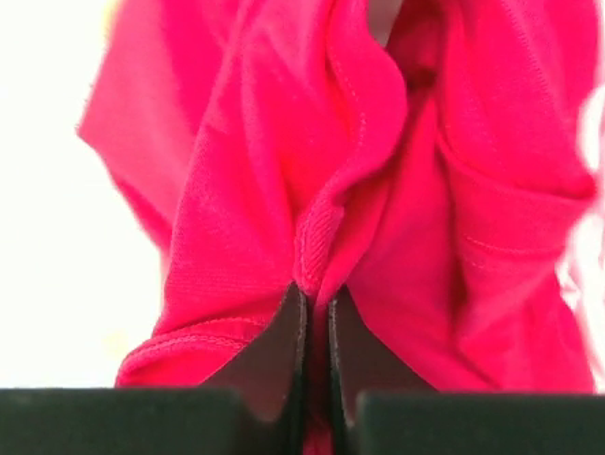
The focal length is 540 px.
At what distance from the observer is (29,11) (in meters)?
0.356

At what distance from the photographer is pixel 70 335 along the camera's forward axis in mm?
346

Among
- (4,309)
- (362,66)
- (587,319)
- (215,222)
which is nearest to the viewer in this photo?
(362,66)

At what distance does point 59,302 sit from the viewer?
0.347 metres

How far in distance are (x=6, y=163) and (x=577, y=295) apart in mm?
345

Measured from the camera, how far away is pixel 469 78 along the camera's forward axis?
133 millimetres

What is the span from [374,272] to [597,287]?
0.161m

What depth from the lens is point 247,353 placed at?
0.310 ft

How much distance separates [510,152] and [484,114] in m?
0.012

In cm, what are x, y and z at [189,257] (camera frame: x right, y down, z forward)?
(-3.1, 0.8, 14.8)

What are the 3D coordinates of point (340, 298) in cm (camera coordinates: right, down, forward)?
(0.9, 1.7, 12.7)

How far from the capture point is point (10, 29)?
1.168 feet

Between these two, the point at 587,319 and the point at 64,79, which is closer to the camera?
the point at 587,319

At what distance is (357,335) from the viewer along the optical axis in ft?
0.339

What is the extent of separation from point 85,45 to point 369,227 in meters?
0.296

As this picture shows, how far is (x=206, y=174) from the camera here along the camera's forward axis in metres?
0.145

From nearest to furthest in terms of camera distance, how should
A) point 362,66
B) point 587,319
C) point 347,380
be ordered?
point 347,380 < point 362,66 < point 587,319

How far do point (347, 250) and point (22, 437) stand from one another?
100mm

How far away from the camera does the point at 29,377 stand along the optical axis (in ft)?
1.136

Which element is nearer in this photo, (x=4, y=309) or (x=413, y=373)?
(x=413, y=373)

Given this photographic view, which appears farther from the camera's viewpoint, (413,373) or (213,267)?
(213,267)

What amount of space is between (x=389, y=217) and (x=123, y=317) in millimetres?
253

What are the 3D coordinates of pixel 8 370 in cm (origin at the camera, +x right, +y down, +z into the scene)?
(-18.7, 9.1, 34.7)
